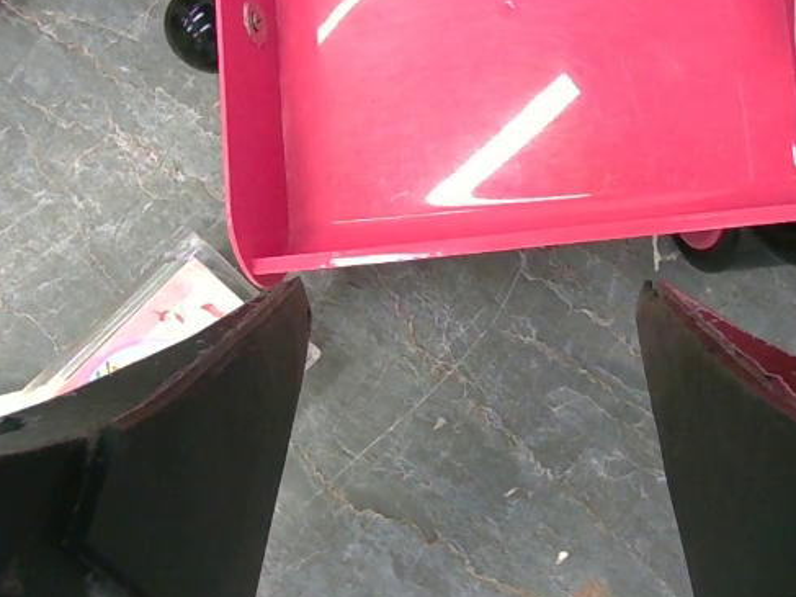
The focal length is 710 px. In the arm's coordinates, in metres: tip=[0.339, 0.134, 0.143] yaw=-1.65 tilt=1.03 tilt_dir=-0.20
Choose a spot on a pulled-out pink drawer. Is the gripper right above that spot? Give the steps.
Pulled-out pink drawer: at (523, 33)
Where the gripper would land: (412, 301)
Offset right in the image ≈ 0.033 m
Offset up in the image ≈ 0.091 m
Image right, in the arm's axes = (cos(yaw), sin(yaw)) = (cos(-1.65), sin(-1.65)) = (-0.079, -0.997)
Image up, in the arm's axes = (-sin(yaw), cos(yaw)) = (0.997, -0.079)
Move = offset right × image right + offset up × image up = 0.033 × (-0.079, -0.997) + 0.091 × (0.997, -0.079) = (0.088, -0.040) m
New position = tip + move = (0.339, 0.134) + (0.088, -0.040) = (0.427, 0.094) m
Length of the move = √(0.088² + (-0.040)²) = 0.097 m
Lined up (within 0.02 m)? 0.097 ≥ 0.02, so no
